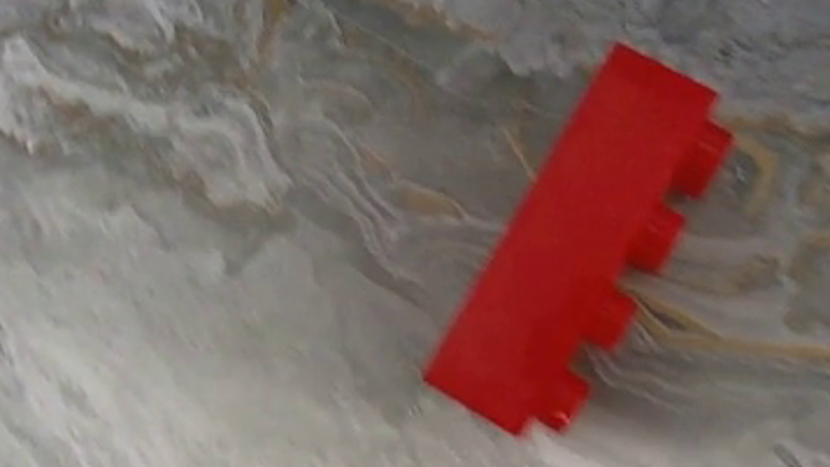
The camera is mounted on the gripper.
[request] For the marbled worktop and the long red brick, which is farther from the camera?
[reply] The marbled worktop.
[request] What distance is there between the marbled worktop near [117, 298] and the long red brick near [584, 240]? Roughly is fine.
[reply] About 4 inches.
[request] Tell me if the long red brick would slide into a 1.6 inches opening without touching the sides. Yes or no?
[reply] Yes.
